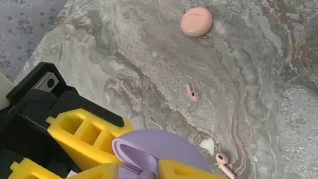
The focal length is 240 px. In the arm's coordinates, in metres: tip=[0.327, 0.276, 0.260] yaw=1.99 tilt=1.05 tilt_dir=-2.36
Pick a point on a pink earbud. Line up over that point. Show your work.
Pink earbud: pixel (192, 93)
Where the gripper would land: (148, 174)
Offset right in the picture ≈ -0.046 m (measured parallel to the ground, though from here the point appears right of the landing spot)
Offset up in the picture ≈ 0.137 m
Picture right, in the arm's axes = (cos(yaw), sin(yaw)) = (cos(1.99), sin(1.99)) = (-0.407, 0.913)
Picture up, in the arm's axes = (-sin(yaw), cos(yaw)) = (-0.913, -0.407)
Move = offset right · picture right + offset up · picture up = -0.046 · (-0.407, 0.913) + 0.137 · (-0.913, -0.407) = (-0.106, -0.098) m
Goal = tip + move = (0.327, 0.276) + (-0.106, -0.098) = (0.221, 0.178) m
Length of the move = √((-0.106)² + (-0.098)²) = 0.144 m
Lined up before the move (within 0.02 m)? 0.144 ≥ 0.02, so no
